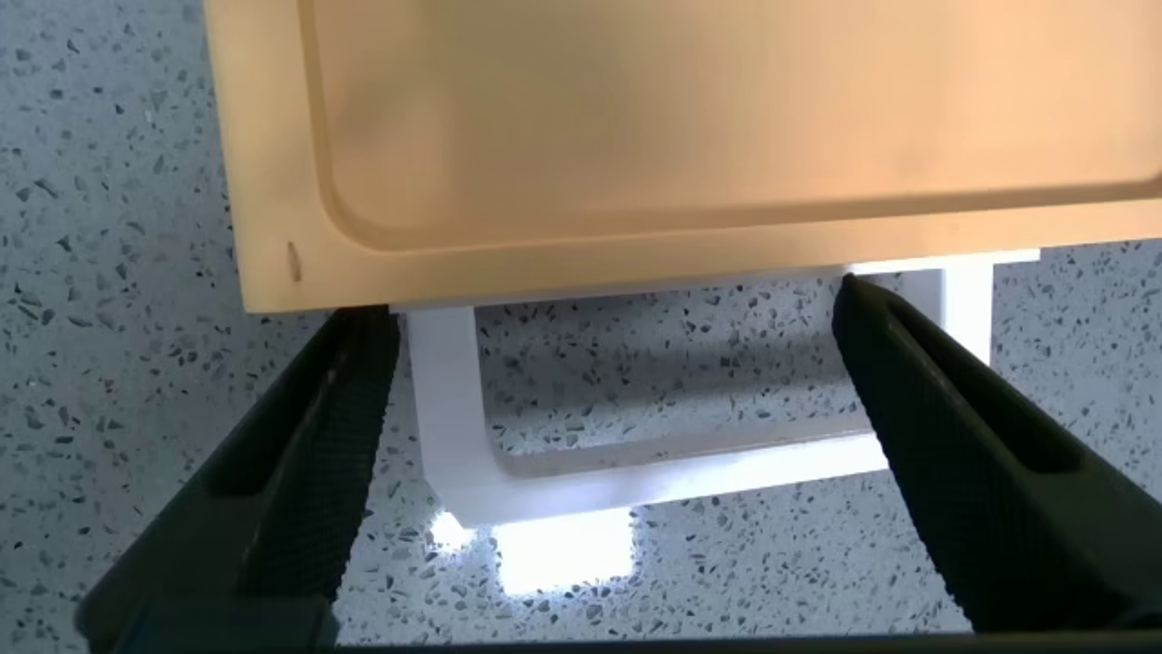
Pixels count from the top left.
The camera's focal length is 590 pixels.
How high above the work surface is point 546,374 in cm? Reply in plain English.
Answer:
Its height is 0.0 centimetres.
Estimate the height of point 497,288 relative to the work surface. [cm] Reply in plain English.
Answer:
Its height is 7.7 centimetres.
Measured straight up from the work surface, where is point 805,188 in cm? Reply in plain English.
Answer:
Its height is 7.5 centimetres.
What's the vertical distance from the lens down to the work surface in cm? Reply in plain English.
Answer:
It's 17.2 centimetres up.
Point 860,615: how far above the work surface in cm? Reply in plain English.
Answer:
Its height is 0.0 centimetres.
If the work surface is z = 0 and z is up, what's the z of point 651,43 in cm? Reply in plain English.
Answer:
It's 7.4 centimetres up.
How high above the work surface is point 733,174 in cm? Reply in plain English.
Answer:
Its height is 7.5 centimetres.
